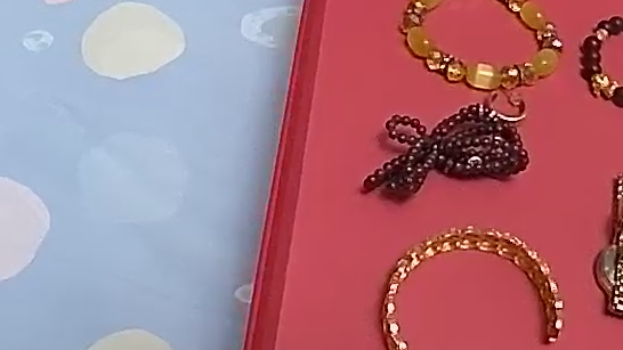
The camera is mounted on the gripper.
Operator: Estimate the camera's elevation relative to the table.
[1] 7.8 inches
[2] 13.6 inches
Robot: [1]
